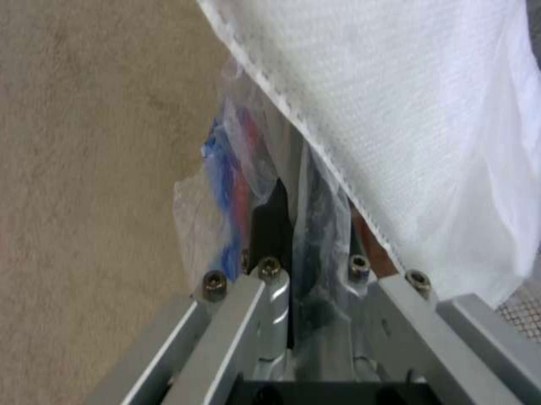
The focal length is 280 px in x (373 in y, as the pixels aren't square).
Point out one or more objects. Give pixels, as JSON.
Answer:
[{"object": "slipper", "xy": [422, 123]}]

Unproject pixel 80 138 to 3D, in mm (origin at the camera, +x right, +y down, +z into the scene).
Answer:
(-278, -68, 395)

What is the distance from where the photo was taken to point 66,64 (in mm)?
395

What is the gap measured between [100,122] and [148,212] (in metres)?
0.12

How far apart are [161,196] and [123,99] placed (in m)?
0.12

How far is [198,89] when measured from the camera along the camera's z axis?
17.21 inches

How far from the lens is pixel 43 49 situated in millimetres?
389

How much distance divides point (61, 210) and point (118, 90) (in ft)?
0.50

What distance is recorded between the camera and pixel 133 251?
1.331 feet

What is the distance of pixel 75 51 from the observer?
39.9 centimetres

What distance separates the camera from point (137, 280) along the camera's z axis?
40.5 cm

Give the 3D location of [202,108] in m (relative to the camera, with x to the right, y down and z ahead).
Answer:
(-0.109, -0.111, 0.437)

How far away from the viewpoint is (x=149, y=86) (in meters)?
0.42

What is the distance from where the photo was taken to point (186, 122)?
431mm

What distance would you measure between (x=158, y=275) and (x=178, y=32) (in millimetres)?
288
